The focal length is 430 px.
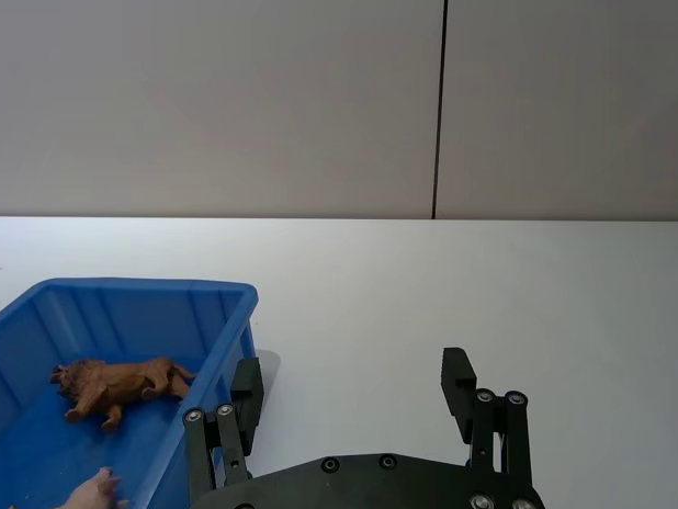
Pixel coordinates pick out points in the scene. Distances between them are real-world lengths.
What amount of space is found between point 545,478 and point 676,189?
16.08 inches

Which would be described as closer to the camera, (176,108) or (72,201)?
(176,108)

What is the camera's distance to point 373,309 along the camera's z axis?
406 millimetres

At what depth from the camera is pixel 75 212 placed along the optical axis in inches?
24.43

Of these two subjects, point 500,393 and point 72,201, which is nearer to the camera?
point 500,393

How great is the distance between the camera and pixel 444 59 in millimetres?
464

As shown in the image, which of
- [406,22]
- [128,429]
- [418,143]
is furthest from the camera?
[418,143]

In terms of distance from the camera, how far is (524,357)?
0.35 m

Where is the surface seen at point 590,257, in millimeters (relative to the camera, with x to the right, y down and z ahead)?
(268, 3, 456)

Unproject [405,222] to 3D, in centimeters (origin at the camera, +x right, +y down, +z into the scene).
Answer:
(8.4, -4.1, 54.8)

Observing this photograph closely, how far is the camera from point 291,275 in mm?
459

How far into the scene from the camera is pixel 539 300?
0.40m

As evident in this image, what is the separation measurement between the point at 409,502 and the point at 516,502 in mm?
25

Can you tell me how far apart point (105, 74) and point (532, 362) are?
55.7 centimetres

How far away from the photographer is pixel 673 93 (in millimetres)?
442

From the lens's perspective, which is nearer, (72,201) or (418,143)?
(418,143)

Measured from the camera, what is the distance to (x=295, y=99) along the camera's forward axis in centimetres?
50.6

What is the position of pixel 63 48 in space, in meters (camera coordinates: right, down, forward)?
(-0.325, -0.243, 0.506)

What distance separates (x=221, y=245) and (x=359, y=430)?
30.5cm

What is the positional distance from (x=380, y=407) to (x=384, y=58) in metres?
0.36

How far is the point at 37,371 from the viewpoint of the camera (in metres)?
0.33

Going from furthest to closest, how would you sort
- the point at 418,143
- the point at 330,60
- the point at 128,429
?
the point at 418,143
the point at 330,60
the point at 128,429

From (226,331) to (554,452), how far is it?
0.22 meters
